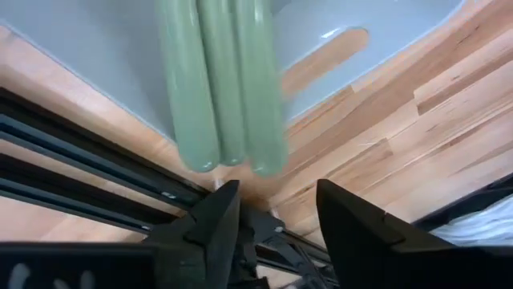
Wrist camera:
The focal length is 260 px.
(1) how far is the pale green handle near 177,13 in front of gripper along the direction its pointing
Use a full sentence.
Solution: The along-axis distance from the fingertips to the pale green handle near 177,13 works out to 3.4cm.
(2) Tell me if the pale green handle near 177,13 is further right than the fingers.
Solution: no
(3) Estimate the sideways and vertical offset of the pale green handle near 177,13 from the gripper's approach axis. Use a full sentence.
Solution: Aligning the claw with the pale green handle near 177,13 in gripper coordinates takes 4.7cm left and 7.2cm up.
